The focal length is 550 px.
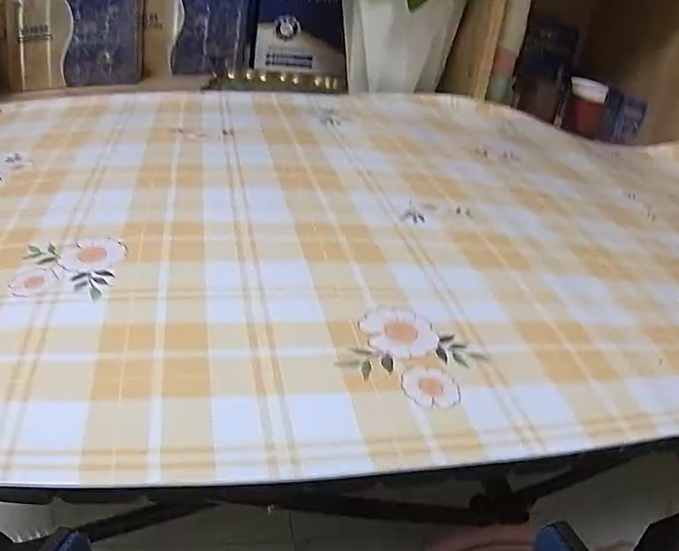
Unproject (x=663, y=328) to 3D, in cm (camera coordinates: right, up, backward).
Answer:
(22.2, -2.7, -32.5)

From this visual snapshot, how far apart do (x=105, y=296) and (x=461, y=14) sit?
0.68 m

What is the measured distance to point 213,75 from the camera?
2.767 ft

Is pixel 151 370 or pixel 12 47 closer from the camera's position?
pixel 151 370

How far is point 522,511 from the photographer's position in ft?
1.31

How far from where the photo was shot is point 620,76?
0.96 meters

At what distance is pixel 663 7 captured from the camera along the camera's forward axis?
0.81 meters

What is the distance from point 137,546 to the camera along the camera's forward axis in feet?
2.03

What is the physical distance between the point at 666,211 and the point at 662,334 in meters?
0.33

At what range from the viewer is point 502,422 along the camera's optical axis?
8.77 inches

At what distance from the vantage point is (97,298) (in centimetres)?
25.2

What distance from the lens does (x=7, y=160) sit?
402 mm

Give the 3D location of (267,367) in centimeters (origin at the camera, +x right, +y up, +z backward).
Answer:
(-3.1, -3.9, -22.8)

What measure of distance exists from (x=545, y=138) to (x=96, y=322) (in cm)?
66.8

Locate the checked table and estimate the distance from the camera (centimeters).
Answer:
[225, 280], 28.2 centimeters

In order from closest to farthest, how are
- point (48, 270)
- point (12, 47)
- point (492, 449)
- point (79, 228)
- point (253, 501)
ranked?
point (253, 501) < point (492, 449) < point (48, 270) < point (79, 228) < point (12, 47)

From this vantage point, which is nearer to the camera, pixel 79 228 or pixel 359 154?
pixel 79 228
